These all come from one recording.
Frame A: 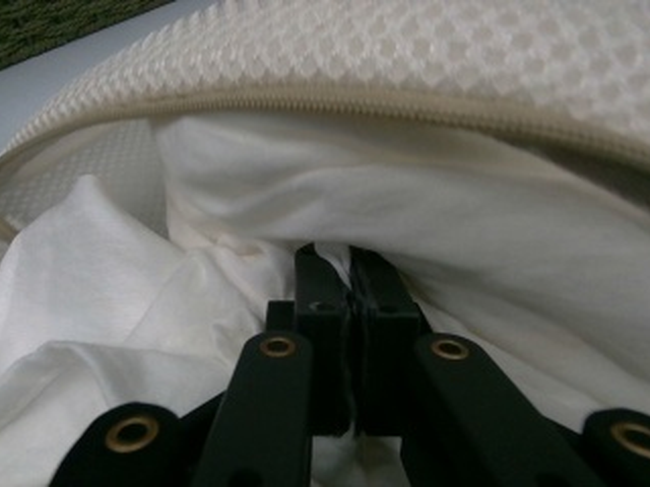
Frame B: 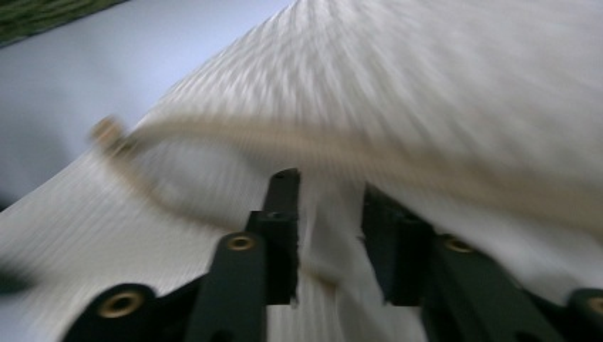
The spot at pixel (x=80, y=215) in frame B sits 13 centimetres from the camera.
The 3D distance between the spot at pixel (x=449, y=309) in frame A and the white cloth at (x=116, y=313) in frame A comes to 8 centimetres.
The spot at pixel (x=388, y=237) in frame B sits 8 centimetres from the camera.
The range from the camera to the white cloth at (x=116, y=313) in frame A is 11 centimetres.
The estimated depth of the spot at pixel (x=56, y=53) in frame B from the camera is 19 centimetres.
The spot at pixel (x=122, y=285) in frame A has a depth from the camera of 12 centimetres.
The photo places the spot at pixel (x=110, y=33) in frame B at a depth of 20 centimetres.
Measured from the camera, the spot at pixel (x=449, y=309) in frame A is 9 centimetres away.
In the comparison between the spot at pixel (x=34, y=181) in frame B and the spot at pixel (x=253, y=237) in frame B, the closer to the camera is the spot at pixel (x=253, y=237) in frame B.
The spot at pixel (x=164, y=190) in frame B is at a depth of 15 centimetres.
